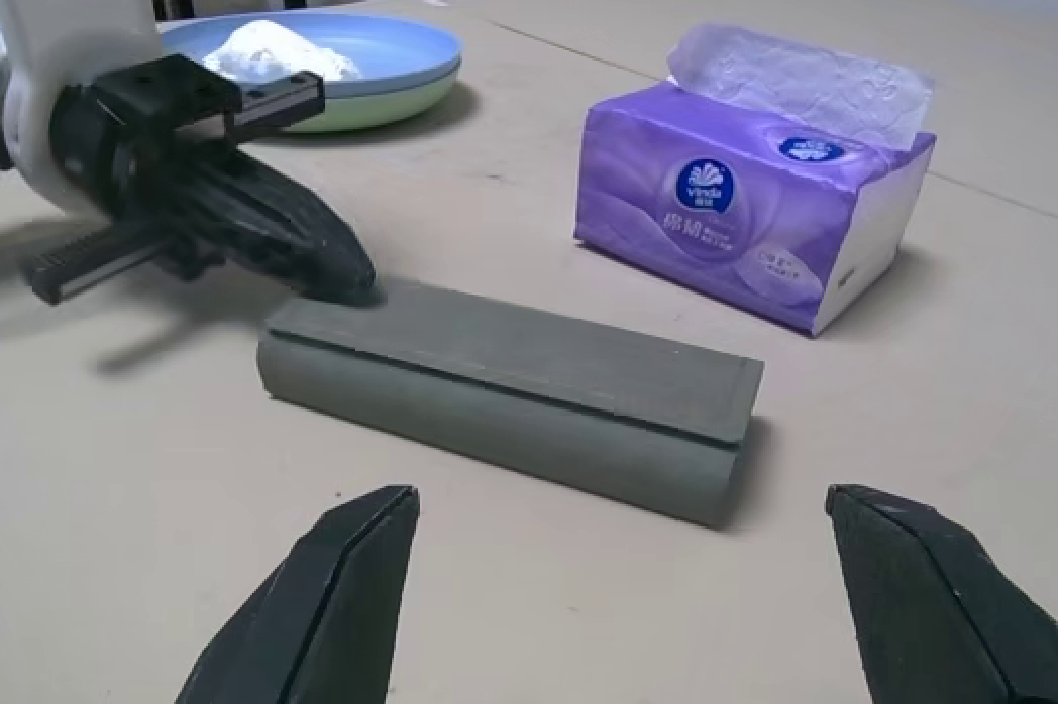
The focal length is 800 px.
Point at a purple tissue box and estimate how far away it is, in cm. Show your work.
Location: (760, 194)
Edge pixels: (700, 289), (795, 43)
Size in the image = sqrt((795 - 700)**2 + (289 - 43)**2) = 264 px
True size ~ 10.4 cm
Depth = focal length * true size / size in the image = 800 * 10.4 / 264 = 31.5 cm
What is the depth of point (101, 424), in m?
0.25
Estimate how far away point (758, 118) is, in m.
0.32
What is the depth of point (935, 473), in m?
0.26
